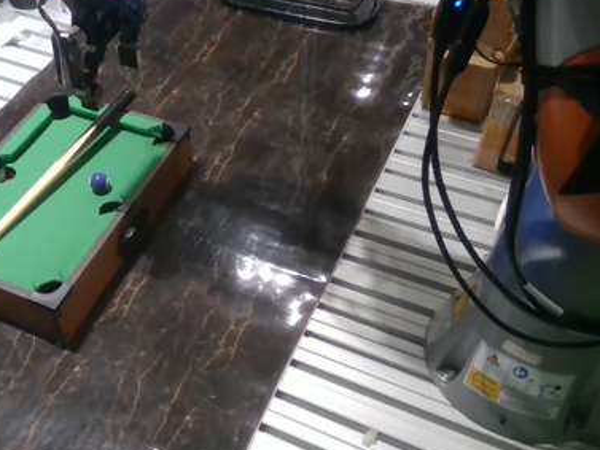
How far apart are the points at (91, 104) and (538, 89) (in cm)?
46.3
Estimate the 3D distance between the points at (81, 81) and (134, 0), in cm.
12.6
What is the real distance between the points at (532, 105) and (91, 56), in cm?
43.8
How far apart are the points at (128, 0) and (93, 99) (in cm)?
12.2
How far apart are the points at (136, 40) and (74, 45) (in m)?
0.126
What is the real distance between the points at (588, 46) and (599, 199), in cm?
10.2
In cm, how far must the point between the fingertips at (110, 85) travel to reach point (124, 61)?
4.3
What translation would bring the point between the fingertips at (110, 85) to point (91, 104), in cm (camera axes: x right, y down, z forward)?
-1.6, 2.9, -3.8
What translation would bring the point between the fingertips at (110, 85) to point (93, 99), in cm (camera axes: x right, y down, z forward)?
-1.3, 2.4, -4.2
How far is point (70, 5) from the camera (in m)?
0.730
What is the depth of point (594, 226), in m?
0.506
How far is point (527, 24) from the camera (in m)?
0.510
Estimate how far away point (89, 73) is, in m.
0.768
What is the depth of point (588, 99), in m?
0.477
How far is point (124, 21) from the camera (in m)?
0.789
